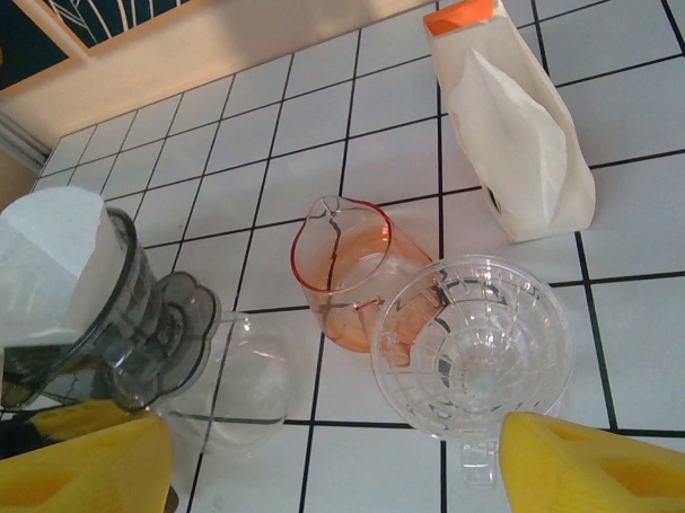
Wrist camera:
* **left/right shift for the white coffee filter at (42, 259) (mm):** left by 142
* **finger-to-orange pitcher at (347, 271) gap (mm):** 305
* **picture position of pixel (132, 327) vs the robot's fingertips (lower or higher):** higher
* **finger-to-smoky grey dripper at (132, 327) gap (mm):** 192
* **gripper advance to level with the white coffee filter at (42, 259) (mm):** 131
